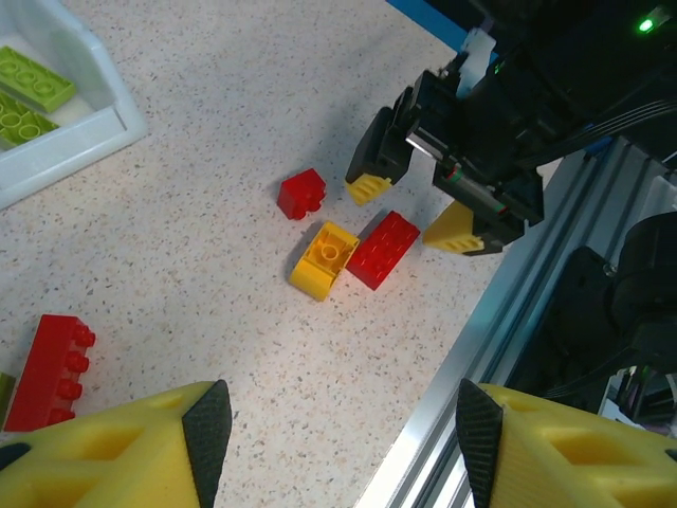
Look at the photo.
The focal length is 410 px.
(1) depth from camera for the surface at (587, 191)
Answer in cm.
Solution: Close to 47 centimetres.
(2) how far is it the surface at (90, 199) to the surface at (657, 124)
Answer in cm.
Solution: That's roughly 61 centimetres.
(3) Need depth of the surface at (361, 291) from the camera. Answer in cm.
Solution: Roughly 33 centimetres from the viewpoint.
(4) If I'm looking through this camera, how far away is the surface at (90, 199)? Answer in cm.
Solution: Roughly 31 centimetres from the viewpoint.
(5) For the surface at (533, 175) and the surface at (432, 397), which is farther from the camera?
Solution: The surface at (432, 397) is the farther one.
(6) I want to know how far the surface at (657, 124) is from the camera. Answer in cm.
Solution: About 49 centimetres from the camera.
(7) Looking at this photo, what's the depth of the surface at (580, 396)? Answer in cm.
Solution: Depth: 33 centimetres.
